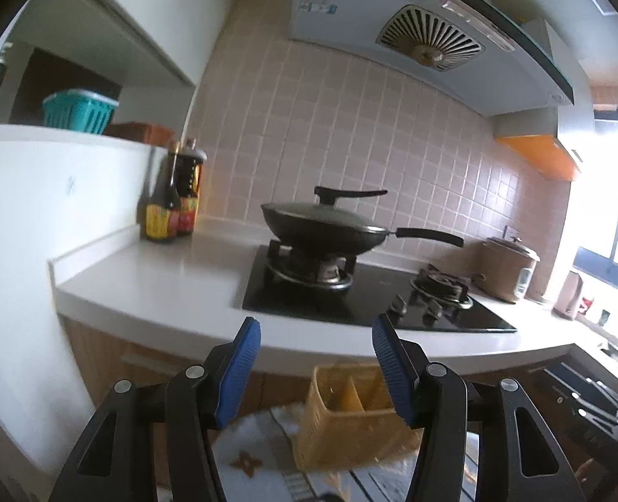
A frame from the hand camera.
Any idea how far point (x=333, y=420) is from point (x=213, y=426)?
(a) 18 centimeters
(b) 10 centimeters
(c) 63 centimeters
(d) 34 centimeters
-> a
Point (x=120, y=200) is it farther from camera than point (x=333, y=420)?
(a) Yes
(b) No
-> a
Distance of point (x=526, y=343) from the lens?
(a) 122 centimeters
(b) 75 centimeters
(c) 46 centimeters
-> c
